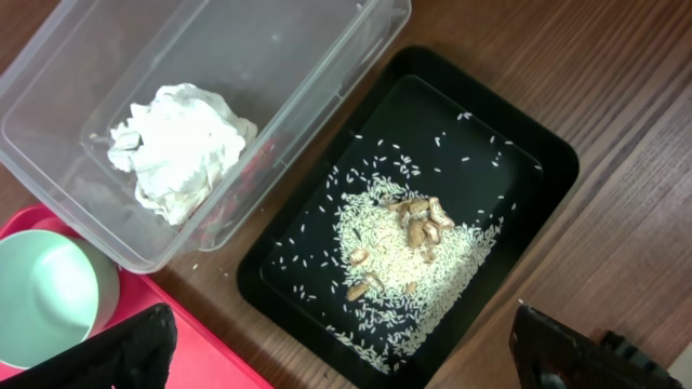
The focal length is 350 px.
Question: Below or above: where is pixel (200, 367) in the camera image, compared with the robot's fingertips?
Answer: below

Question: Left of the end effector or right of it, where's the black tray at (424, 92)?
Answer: right

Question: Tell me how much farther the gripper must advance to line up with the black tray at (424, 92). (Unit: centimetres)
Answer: 27.6

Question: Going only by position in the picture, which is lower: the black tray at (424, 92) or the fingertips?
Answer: the fingertips

